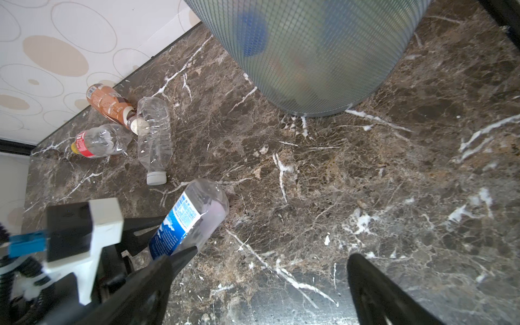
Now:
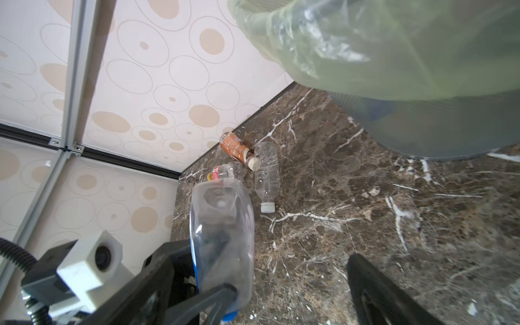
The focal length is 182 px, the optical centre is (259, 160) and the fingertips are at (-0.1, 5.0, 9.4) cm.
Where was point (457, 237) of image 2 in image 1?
[321, 183]
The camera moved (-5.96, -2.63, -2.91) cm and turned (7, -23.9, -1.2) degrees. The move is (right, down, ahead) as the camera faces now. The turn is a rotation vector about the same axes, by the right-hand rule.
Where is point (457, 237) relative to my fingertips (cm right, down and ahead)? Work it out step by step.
In image 1: (321, 183)
Lens distortion: small
Corrected for the turn = (321, 183) rotated by (-7, 23.9, 1.2) degrees = (430, 219)
Shift in x = 430 - 457 = -27 px
Pixels from centre = 430 - 259 = 171 px
Depth = (focal length * move right - pixels from centre * move ahead) / shift = (182 * (-5.96) - 171 * (-2.91)) / (-27) = (-1084.72 - (-497.61)) / (-27) = -587.11 / (-27) = 21.7 cm
Right of the camera ≈ 23.6 cm
Down from the camera ≈ 8.5 cm
From the fingertips = (right, down, depth) - fingertips = (23.6, 8.5, 21.7) - (-0.1, 5.0, 9.4) = (23.7, 3.5, 12.3) cm
If I closed now, would that point be between the fingertips? no
